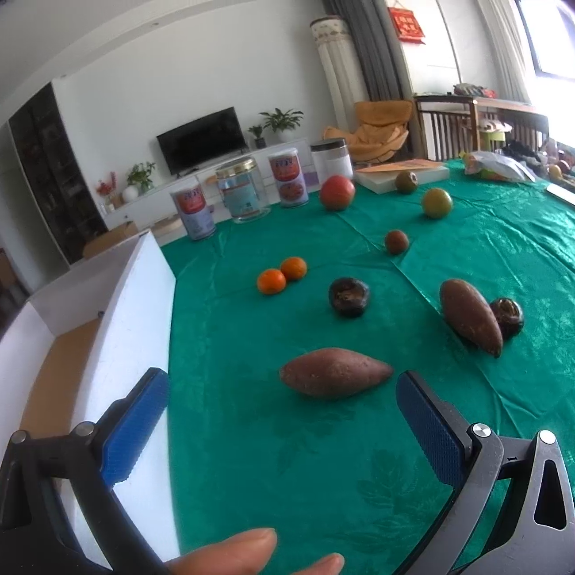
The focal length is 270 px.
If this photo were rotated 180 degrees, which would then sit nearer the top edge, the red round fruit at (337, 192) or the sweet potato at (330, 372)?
the sweet potato

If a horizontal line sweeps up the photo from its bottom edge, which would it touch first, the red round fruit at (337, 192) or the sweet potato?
the sweet potato

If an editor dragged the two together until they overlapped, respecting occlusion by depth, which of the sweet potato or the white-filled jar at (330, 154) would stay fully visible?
the sweet potato

